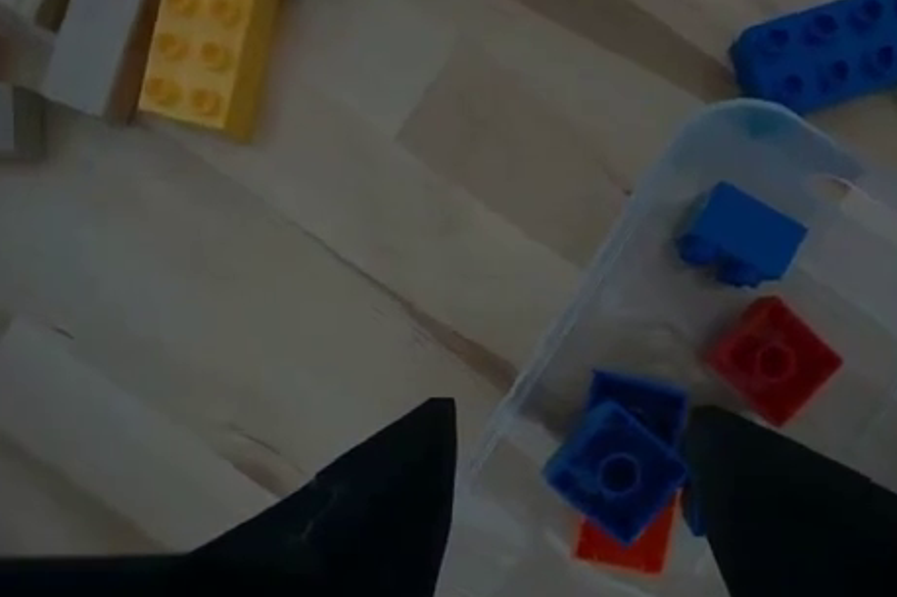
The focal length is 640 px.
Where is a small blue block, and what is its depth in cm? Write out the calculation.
Pixel: (739, 235)
Opposite edges: (694, 215), (786, 267)
Apparent size = sqrt((786 - 694)^2 + (267 - 215)^2) = 106 px
Physical size: about 3.4 cm
Depth = focal length * physical size / apparent size = 640 * 3.4 / 106 = 20.5 cm
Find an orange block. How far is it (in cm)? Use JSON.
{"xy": [653, 547], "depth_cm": 21.9}
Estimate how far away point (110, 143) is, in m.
0.241
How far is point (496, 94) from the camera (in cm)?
23.7
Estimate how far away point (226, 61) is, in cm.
21.9
